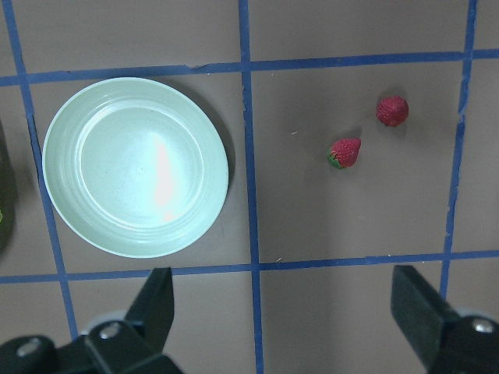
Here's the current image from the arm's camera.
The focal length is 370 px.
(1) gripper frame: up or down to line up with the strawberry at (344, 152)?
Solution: up
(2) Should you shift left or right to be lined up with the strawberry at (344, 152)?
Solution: right
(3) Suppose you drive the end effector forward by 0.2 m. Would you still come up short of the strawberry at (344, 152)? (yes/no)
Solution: yes
